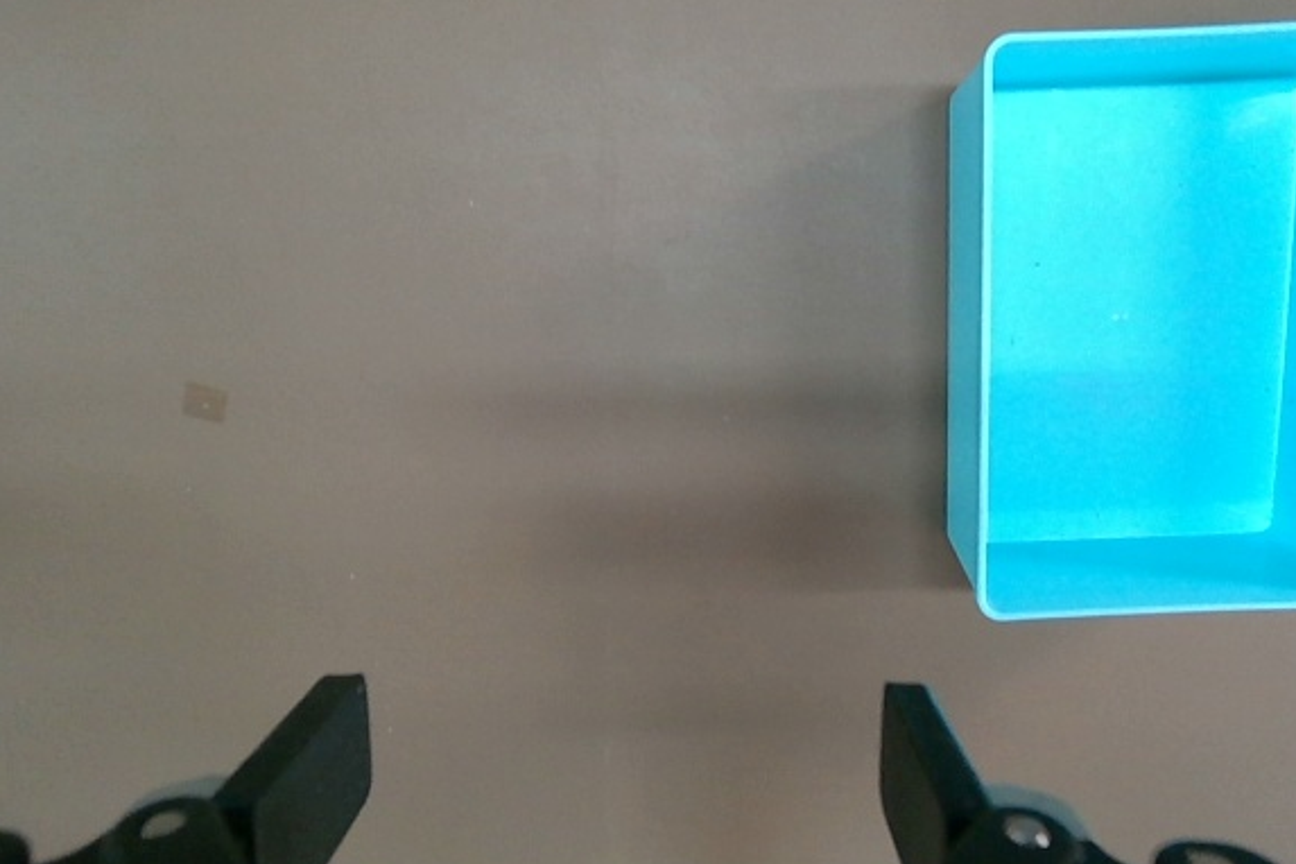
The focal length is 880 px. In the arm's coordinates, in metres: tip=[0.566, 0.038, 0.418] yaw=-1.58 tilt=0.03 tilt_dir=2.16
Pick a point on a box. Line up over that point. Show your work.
Box: at (966, 349)
Spot straight below the gripper: (685, 390)
Error right in the picture ≈ 0.167 m
Error up in the picture ≈ 0.031 m
Picture right, in the arm's axes = (cos(yaw), sin(yaw)) = (cos(-1.58), sin(-1.58)) = (-0.009, -1.000)
Picture up, in the arm's axes = (-sin(yaw), cos(yaw)) = (1.000, -0.009)
Move = error right × picture right + error up × picture up = 0.167 × (-0.009, -1.000) + 0.031 × (1.000, -0.009) = (0.029, -0.167) m
Goal = tip + move = (0.566, 0.038) + (0.029, -0.167) = (0.595, -0.129) m
Distance to move = √(0.029² + (-0.167)²) = 0.169 m
Lined up before moving (within 0.02 m)? 0.169 ≥ 0.02, so no
